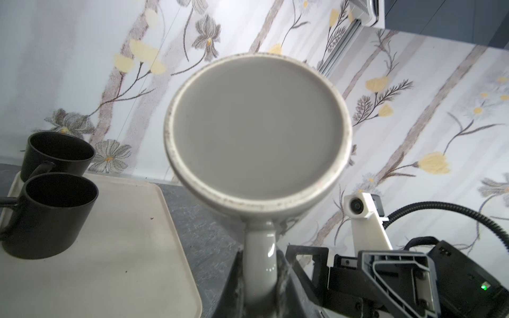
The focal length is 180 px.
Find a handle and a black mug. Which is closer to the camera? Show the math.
Handle: pixel (258, 259), depth ≈ 6.4 cm
Black mug: pixel (52, 216), depth ≈ 24.9 cm
Compare the depths: 6.4 < 24.9
Closer: handle
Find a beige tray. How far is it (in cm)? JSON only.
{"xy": [122, 274], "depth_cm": 31.8}
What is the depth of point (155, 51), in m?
0.451
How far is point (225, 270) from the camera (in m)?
0.466
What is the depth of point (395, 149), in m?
0.642
